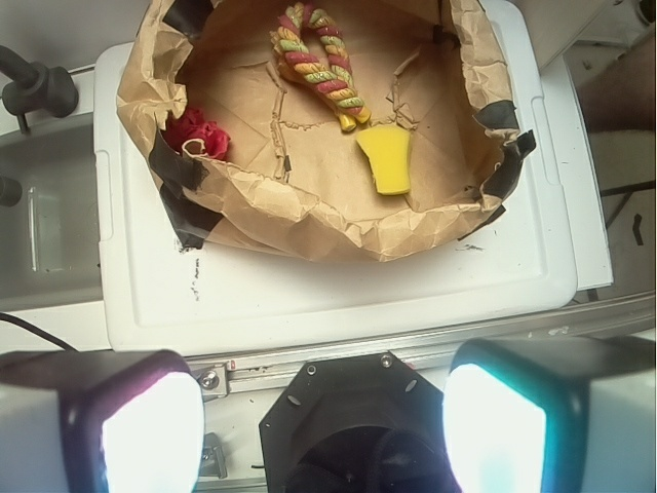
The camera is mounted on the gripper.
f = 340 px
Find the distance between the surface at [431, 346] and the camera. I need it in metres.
0.323m
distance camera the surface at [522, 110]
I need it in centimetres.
33.5cm
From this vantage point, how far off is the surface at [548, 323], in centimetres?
32.7cm
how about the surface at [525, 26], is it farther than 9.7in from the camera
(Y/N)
Y
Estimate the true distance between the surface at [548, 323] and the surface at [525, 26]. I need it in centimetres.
31.9cm
